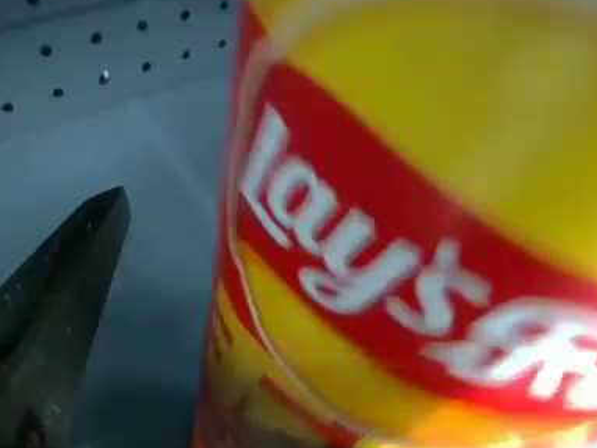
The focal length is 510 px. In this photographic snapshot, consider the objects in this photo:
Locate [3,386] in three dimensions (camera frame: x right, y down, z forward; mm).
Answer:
(-42, 23, 70)

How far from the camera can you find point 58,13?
229 millimetres

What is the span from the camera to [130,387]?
18.2 centimetres

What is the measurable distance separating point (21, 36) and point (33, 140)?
0.151ft

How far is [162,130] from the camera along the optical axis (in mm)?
257

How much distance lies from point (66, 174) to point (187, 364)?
0.348 ft

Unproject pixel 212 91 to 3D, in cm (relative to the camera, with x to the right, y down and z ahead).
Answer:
(-4.8, -7.3, 28.3)

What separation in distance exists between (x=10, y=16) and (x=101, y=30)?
0.130ft

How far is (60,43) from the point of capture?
0.238m

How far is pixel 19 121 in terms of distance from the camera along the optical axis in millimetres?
243

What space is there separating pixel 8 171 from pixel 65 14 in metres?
0.076

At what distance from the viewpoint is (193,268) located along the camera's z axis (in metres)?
0.214

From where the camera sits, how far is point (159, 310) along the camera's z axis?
201 mm

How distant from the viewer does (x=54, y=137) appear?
0.242 metres
